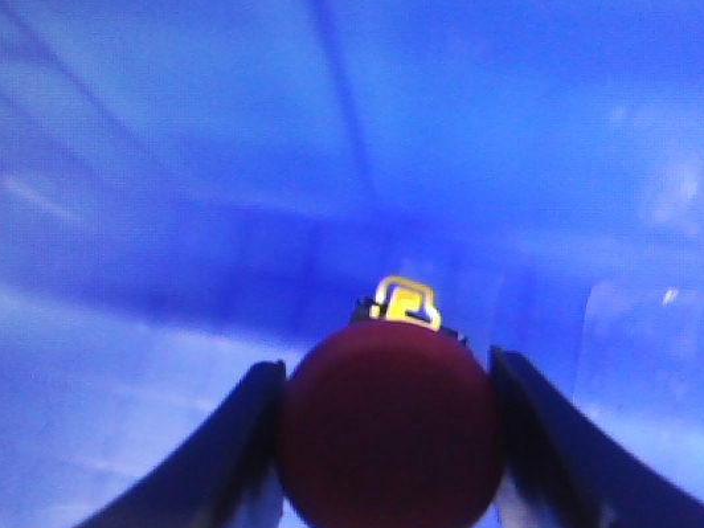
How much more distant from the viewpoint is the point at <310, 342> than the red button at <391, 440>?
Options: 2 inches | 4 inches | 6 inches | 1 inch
4 inches
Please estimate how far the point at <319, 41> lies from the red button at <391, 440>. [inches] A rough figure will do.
3 inches
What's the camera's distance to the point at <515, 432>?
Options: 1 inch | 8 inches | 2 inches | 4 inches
4 inches
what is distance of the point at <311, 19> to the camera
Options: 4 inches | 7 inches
4 inches
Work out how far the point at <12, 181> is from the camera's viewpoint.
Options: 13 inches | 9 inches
9 inches
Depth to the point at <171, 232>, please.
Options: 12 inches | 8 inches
8 inches
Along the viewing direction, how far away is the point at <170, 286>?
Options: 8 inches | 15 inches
8 inches
